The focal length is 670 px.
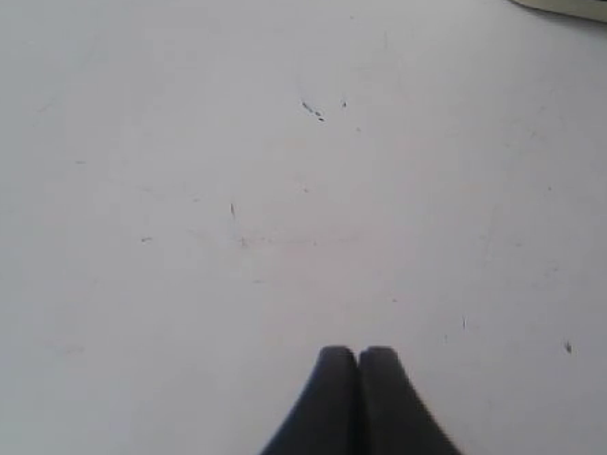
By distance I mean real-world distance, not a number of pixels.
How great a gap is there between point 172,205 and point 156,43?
113mm

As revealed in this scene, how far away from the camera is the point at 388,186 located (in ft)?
1.048

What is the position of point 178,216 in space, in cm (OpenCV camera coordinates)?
(-5.3, -0.5, 28.9)

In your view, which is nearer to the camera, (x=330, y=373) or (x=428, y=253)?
(x=330, y=373)

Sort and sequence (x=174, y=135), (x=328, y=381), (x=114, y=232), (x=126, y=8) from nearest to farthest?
(x=328, y=381)
(x=114, y=232)
(x=174, y=135)
(x=126, y=8)

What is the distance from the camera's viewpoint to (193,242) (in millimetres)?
281

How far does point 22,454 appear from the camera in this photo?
21.3 cm

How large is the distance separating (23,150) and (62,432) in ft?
0.443

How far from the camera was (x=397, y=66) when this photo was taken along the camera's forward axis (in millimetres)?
376

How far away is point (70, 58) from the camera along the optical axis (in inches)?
13.54

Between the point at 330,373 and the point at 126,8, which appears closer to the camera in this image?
the point at 330,373

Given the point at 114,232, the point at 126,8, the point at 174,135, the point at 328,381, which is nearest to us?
the point at 328,381

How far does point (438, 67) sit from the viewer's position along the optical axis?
1.249 ft

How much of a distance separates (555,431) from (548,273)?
0.252 ft

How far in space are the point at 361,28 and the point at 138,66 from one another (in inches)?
5.12

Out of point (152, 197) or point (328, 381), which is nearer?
point (328, 381)

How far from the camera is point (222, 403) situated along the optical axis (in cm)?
23.4

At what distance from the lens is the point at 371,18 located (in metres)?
0.398

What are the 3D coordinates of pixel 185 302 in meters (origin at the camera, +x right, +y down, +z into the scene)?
(-0.045, 0.029, 0.261)

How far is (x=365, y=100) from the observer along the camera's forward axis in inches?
13.98

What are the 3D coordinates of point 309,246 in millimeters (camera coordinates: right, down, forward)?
(3, 8, 290)

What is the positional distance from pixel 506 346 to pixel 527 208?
82 mm

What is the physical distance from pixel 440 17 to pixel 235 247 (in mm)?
218
